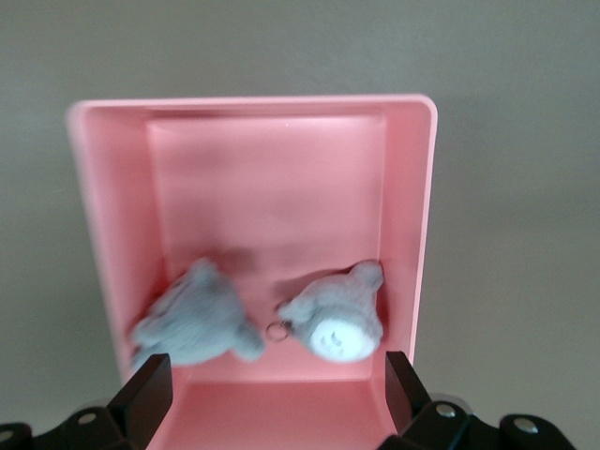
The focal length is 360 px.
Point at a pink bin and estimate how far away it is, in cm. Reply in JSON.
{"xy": [291, 189], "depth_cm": 34.9}
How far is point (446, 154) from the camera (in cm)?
33.7
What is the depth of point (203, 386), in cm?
41.6
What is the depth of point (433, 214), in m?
0.35
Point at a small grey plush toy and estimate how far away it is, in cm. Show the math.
Position in the image: (197, 321)
Opposite edges: (193, 264), (199, 362)
Size in the image = sqrt((199 - 193)**2 + (362 - 264)**2) = 98 px
True size ~ 8.9 cm
Depth = focal length * true size / size in the image = 360 * 8.9 / 98 = 32.7 cm
